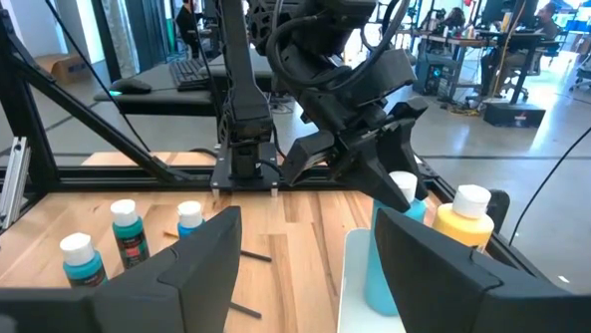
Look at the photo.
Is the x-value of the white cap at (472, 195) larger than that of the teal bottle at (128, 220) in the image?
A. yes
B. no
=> A. yes
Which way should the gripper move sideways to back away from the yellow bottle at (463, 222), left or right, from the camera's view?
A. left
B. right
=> A. left
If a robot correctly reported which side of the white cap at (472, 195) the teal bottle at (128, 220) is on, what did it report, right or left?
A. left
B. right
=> A. left
